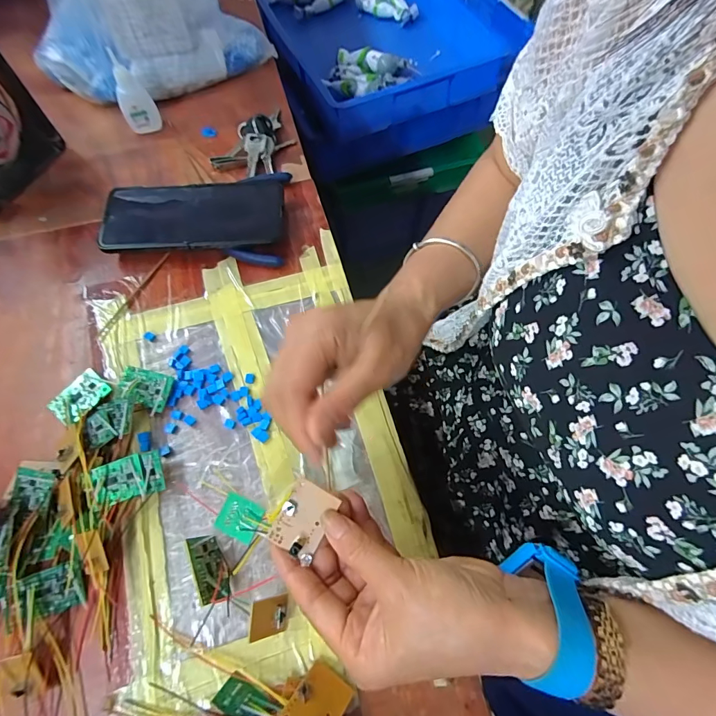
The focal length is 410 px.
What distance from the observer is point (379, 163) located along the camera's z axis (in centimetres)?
95.6

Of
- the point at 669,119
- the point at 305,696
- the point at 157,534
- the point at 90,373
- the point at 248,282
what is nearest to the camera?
the point at 669,119

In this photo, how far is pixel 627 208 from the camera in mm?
179

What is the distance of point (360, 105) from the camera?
0.736 m

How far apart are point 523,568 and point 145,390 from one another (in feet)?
1.013

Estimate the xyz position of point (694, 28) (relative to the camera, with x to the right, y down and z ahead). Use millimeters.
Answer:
(128, -125, 155)

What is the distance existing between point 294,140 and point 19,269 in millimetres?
324

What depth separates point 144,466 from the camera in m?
0.311

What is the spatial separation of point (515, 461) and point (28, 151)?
2.007ft

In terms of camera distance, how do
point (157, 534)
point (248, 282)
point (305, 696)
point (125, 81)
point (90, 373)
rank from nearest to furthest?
point (305, 696) < point (157, 534) < point (90, 373) < point (248, 282) < point (125, 81)

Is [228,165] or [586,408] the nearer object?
[586,408]

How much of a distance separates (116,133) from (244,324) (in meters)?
0.333

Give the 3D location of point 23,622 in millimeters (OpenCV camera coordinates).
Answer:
(-223, 176, 273)

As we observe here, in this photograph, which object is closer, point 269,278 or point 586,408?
point 586,408

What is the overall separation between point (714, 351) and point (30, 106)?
643 mm

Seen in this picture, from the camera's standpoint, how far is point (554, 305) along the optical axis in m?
0.219

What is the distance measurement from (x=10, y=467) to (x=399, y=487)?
12.64 inches

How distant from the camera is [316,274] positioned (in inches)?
15.72

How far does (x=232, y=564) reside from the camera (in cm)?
29.6

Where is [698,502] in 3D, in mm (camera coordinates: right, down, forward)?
(139, 59, 168)

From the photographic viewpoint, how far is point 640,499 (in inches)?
7.36

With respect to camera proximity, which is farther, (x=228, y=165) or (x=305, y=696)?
(x=228, y=165)

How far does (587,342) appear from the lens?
0.204 meters
